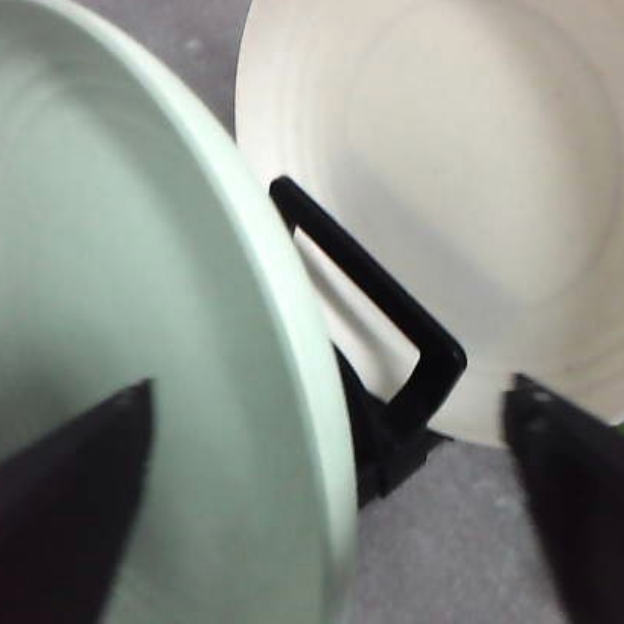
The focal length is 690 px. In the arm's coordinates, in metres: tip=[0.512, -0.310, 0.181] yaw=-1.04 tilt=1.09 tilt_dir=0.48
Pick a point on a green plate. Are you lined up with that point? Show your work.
Green plate: pixel (95, 244)
Spot straight below the gripper: (330, 399)
Error right in the picture ≈ -0.063 m
Error up in the picture ≈ 0.065 m
Picture right, in the arm's axes = (cos(yaw), sin(yaw)) = (cos(-1.04), sin(-1.04)) = (0.506, -0.862)
Picture up, in the arm's axes = (-sin(yaw), cos(yaw)) = (0.862, 0.506)
Move = error right × picture right + error up × picture up = -0.063 × (0.506, -0.862) + 0.065 × (0.862, 0.506) = (0.024, 0.087) m
Goal = tip + move = (0.512, -0.310) + (0.024, 0.087) = (0.536, -0.223) m
Distance to move = √(0.024² + 0.087²) = 0.090 m
Lined up (within 0.02 m)? 0.090 ≥ 0.02, so no
